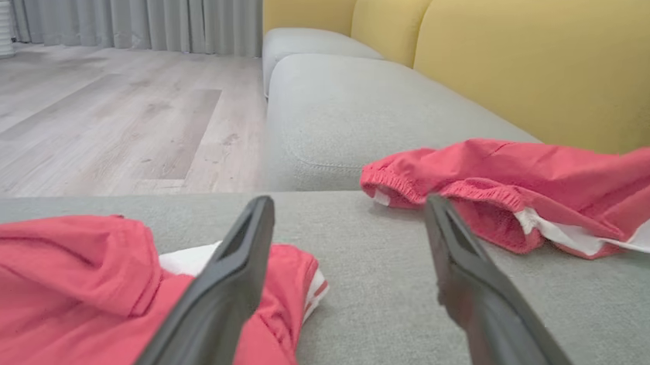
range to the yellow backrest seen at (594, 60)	70.3 cm
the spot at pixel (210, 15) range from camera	324.5 cm
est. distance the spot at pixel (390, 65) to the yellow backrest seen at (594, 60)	75.5 cm
